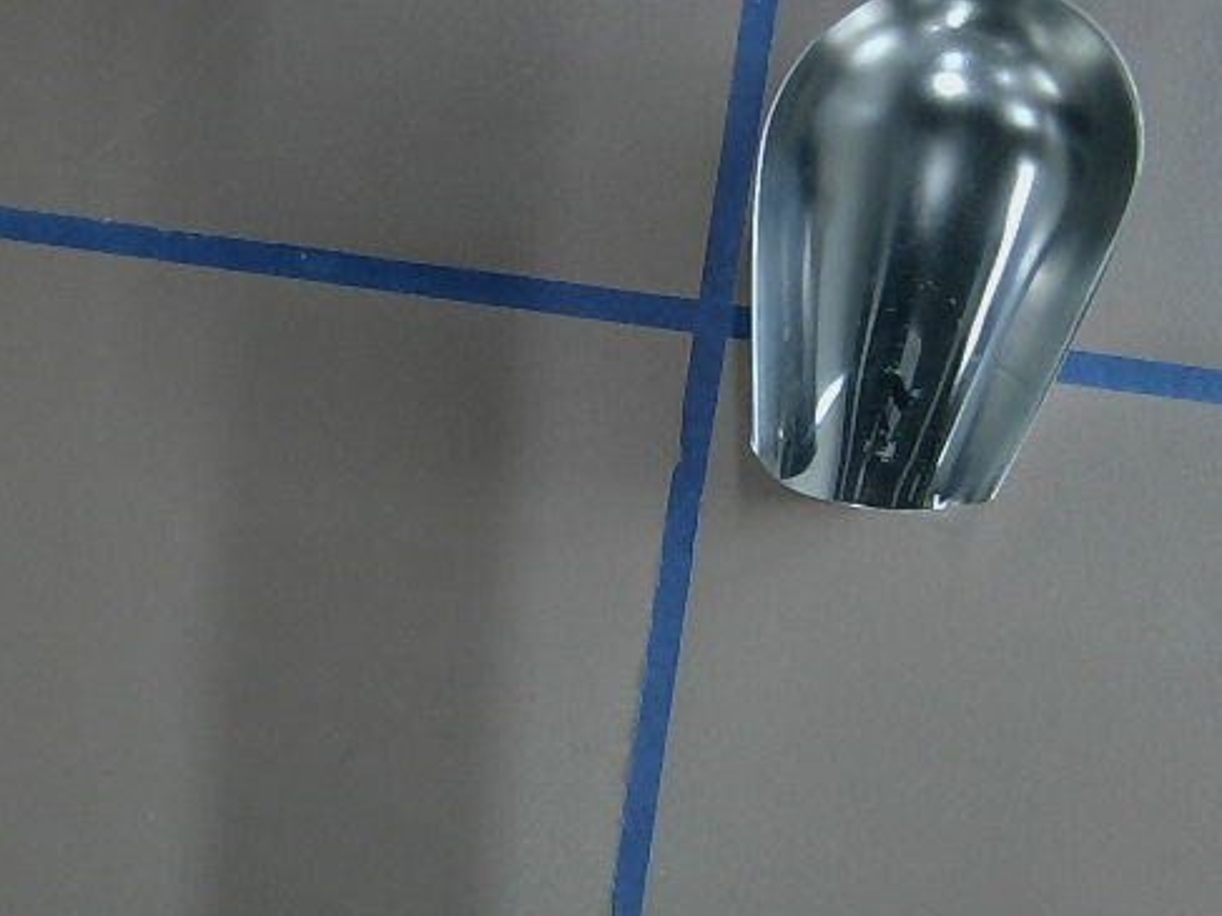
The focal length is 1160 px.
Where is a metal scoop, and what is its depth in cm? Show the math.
Position in the image: (942, 237)
Opposite edges: (778, 94), (1122, 213)
Size in the image = sqrt((1122 - 778)^2 + (213 - 94)^2) = 364 px
Physical size ≈ 9.6 cm
Depth = focal length * physical size / size in the image = 1160 * 9.6 / 364 = 30.6 cm
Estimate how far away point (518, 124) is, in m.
0.348
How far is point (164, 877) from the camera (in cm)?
36.6
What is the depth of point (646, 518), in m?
0.351
